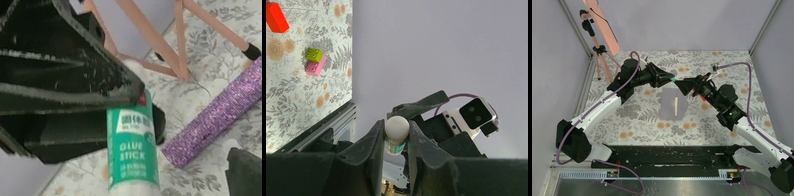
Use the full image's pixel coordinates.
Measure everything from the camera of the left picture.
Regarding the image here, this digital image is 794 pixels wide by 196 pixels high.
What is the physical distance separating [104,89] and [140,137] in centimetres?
2.6

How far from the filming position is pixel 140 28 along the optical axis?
2.083ft

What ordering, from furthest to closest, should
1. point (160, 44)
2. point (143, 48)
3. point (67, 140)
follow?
point (143, 48) > point (160, 44) > point (67, 140)

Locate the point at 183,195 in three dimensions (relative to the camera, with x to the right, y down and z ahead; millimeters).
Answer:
(67, 126, 567)

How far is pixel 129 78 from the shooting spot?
0.586 feet

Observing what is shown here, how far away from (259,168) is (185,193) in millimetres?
457

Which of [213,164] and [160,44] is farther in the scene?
[160,44]

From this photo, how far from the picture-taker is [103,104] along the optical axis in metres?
0.178

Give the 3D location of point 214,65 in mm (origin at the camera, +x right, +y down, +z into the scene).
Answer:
(131, -51, 694)

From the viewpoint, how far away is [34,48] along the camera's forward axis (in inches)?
8.43

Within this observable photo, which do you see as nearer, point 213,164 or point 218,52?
point 213,164

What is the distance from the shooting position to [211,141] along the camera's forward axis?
587mm

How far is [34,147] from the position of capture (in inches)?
8.76

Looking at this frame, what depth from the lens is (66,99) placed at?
0.184 m

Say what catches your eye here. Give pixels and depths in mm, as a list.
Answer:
- glue stick [132,163]: 162 mm
- purple glitter microphone [230,107]: 571 mm

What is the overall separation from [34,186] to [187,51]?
1.286 ft

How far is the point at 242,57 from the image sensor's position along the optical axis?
667 mm

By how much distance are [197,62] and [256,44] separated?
103mm
